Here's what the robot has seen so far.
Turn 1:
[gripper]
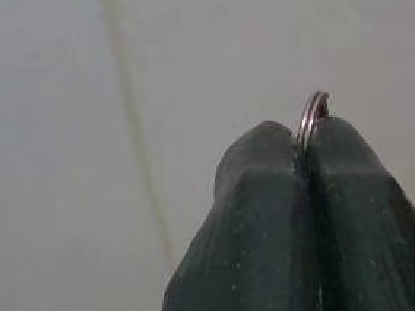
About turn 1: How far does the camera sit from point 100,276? 18.3 in
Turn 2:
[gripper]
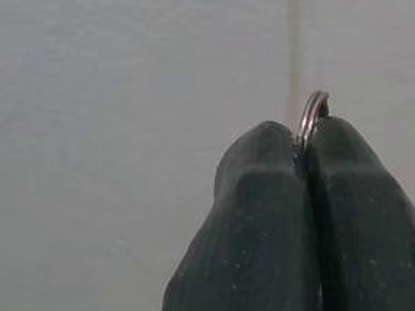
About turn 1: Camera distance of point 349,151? 3.2 in
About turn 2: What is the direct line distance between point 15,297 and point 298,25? 13.3 in
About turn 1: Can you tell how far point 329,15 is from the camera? 13.9 in
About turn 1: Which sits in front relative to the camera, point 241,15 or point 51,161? point 241,15
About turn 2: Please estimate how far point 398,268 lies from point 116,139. 15.2 in
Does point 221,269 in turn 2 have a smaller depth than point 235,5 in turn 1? yes
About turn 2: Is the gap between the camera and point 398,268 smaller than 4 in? yes
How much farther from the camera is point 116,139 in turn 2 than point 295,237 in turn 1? 14.6 in
